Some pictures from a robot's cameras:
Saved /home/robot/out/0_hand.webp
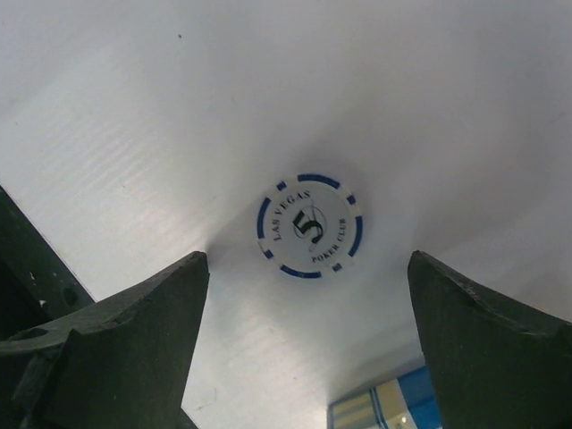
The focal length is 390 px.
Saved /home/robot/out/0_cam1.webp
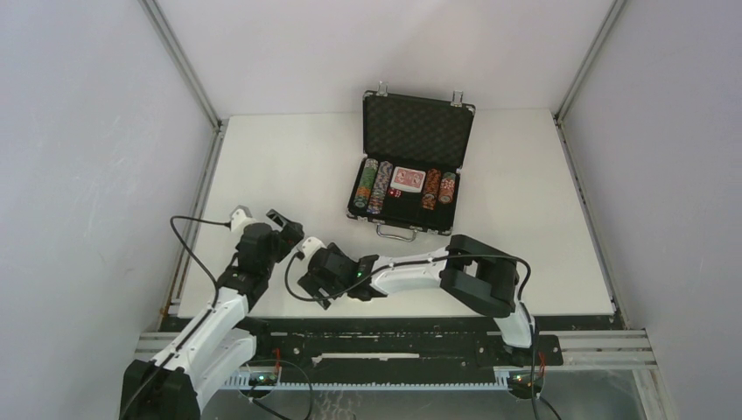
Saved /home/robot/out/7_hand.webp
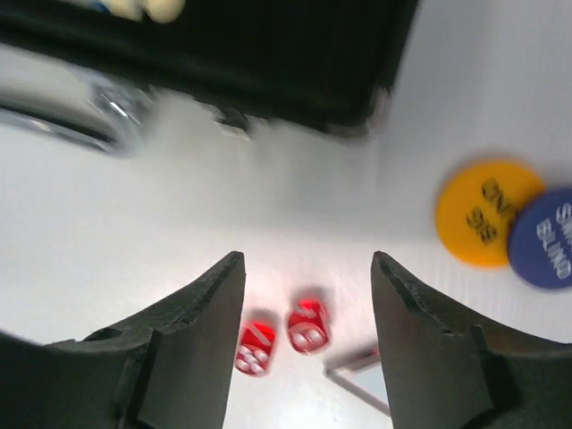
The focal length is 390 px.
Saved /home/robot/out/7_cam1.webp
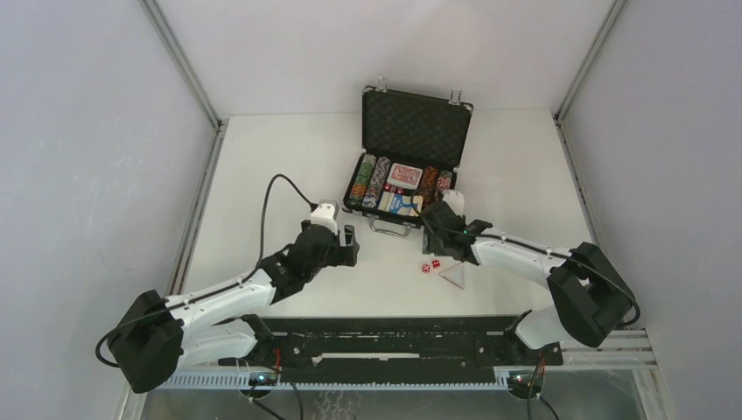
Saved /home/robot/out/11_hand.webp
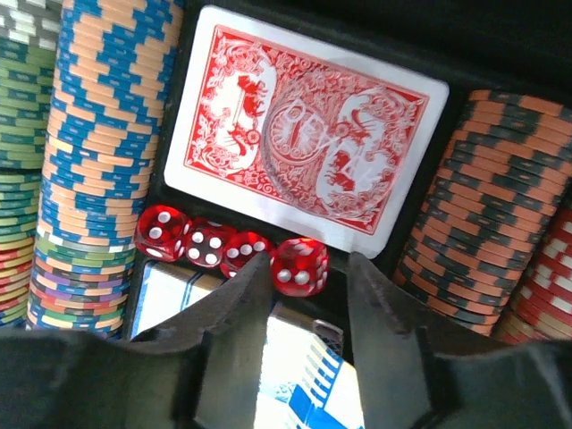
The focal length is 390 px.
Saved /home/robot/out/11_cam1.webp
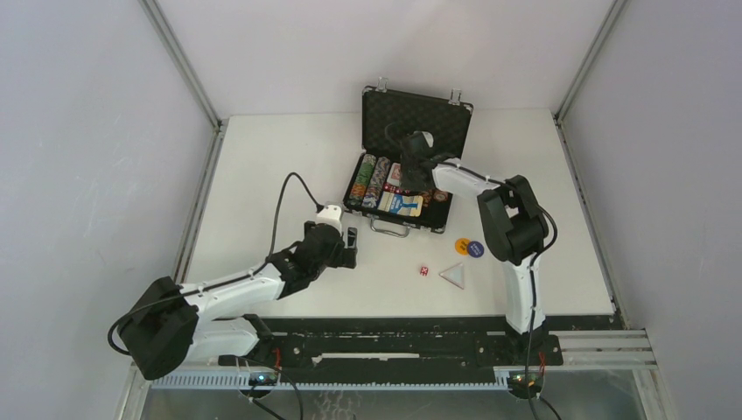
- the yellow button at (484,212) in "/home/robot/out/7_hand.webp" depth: 16.0 cm.
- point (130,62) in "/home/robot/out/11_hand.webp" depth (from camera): 13.4 cm.
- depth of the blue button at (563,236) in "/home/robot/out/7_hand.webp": 15.3 cm.
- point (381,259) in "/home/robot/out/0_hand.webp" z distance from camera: 15.0 cm.
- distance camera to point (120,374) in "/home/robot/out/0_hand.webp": 8.3 cm.
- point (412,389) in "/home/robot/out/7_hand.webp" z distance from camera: 8.8 cm.
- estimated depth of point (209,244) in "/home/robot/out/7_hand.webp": 18.7 cm.
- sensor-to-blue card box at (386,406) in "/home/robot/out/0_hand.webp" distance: 14.5 cm.
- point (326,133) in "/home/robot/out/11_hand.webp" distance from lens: 13.4 cm.
